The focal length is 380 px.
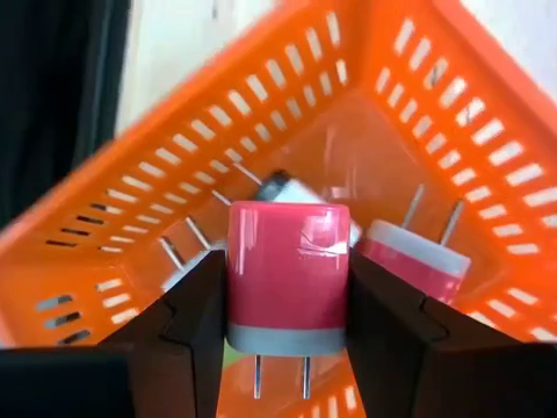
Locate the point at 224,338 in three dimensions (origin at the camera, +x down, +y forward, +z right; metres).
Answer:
(0.031, 0.091, -0.013)

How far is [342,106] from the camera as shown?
14.8 cm

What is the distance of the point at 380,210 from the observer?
0.465 ft

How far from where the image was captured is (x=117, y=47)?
168 mm

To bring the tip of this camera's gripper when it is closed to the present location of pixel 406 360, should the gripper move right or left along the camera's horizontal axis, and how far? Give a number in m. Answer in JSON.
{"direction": "right", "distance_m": 0.019}

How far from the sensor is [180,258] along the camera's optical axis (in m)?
0.156

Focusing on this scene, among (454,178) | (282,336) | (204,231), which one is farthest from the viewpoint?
(204,231)

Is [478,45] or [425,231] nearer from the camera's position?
[478,45]

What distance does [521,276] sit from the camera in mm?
129

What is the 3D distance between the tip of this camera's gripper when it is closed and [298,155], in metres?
0.056

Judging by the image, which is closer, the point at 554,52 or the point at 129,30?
the point at 554,52

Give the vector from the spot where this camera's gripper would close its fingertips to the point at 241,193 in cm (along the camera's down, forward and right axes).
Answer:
(-2.4, 4.4, -1.8)

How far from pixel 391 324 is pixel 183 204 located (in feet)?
0.332

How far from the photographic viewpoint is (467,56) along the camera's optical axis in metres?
0.093

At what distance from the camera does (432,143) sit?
132mm

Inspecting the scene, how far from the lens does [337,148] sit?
0.482ft

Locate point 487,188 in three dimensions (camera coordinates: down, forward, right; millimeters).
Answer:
(-6, 122, 66)

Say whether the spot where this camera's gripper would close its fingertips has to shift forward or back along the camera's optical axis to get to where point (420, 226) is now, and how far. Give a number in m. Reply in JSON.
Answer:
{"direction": "forward", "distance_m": 0.029}

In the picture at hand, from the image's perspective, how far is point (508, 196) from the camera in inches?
4.55

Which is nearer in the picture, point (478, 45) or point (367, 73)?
point (478, 45)

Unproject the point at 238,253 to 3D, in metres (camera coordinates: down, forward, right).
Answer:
(0.010, 0.086, -0.009)

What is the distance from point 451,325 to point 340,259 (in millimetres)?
26

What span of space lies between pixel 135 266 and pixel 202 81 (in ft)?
0.301

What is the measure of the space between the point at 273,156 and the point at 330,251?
7.6cm

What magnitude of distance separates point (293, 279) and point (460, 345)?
3.5cm

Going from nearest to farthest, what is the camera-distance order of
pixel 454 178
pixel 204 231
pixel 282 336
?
pixel 282 336 < pixel 454 178 < pixel 204 231
